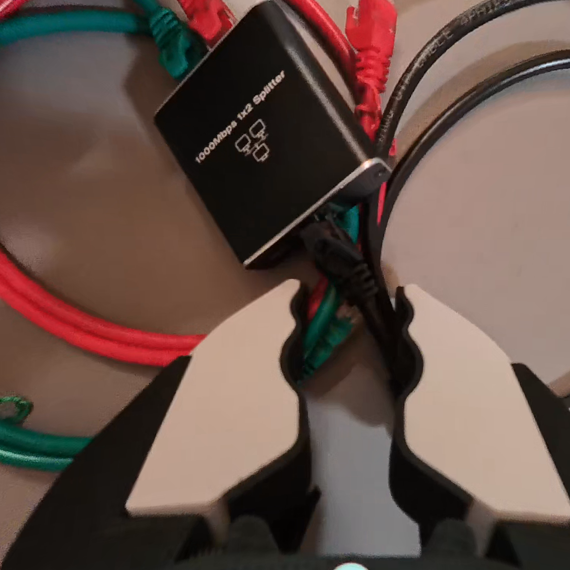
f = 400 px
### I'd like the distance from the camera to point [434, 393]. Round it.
Approx. 8 cm.

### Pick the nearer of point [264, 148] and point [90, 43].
Point [264, 148].

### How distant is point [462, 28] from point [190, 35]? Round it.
Approx. 9 cm.

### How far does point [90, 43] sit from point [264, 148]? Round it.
Approx. 9 cm.

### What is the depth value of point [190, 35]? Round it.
Approx. 15 cm.

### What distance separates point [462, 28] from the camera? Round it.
Approx. 13 cm.

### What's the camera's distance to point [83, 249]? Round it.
Approx. 16 cm.

